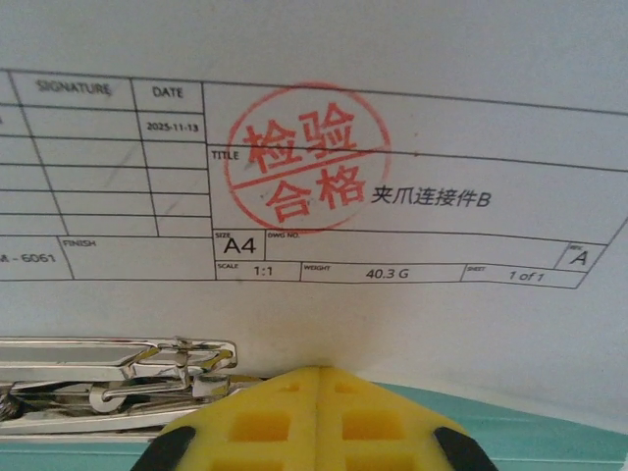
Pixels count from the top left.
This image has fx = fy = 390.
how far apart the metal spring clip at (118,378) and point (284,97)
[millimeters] 75 mm
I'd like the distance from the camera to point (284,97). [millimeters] 60 mm
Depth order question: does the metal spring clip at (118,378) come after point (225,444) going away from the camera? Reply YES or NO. YES
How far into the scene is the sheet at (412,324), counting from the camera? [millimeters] 87 mm
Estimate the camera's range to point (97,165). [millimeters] 65 mm
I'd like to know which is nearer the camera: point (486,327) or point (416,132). point (416,132)
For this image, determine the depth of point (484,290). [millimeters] 82 mm
